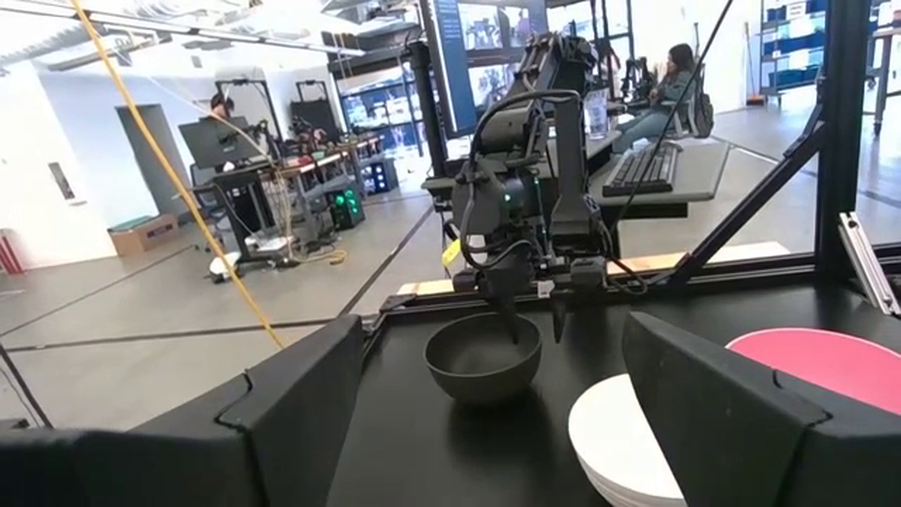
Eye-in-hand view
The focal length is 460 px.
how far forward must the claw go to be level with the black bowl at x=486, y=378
around 0.336 meters
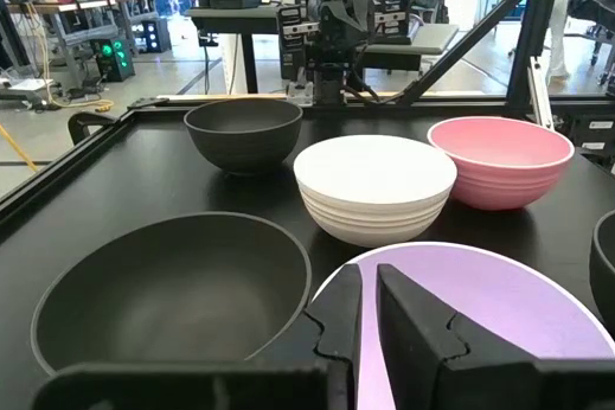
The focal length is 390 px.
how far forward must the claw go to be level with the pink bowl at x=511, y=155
around 0.372 meters
